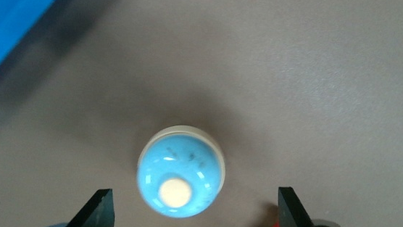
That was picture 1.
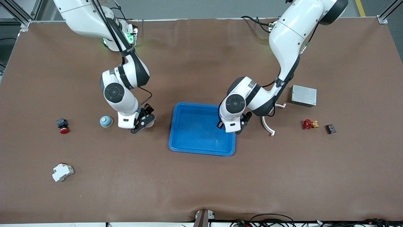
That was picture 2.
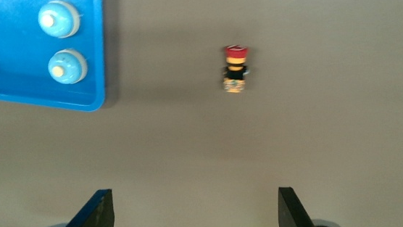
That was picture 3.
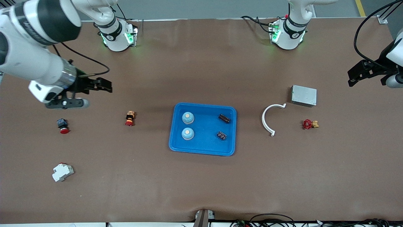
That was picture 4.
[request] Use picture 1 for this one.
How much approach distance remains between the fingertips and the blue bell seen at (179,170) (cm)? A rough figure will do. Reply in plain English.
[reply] Around 2 centimetres forward.
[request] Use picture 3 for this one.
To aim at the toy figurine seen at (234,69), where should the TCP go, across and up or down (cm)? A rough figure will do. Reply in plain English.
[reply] The offset is 5 centimetres to the right and 6 centimetres up.
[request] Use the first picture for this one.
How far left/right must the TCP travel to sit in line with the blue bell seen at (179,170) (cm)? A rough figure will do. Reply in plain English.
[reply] 1 centimetre to the left or so.
